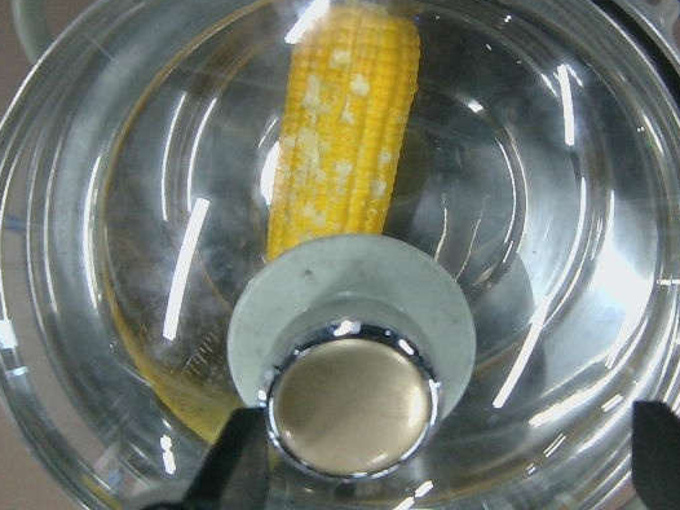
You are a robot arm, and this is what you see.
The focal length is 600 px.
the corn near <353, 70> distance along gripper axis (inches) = 2.9
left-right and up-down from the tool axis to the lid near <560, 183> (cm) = 5.8 right; 5.3 up
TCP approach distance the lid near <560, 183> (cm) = 11.1
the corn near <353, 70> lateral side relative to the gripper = left
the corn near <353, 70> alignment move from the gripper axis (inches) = 1.2 left; 3.9 up
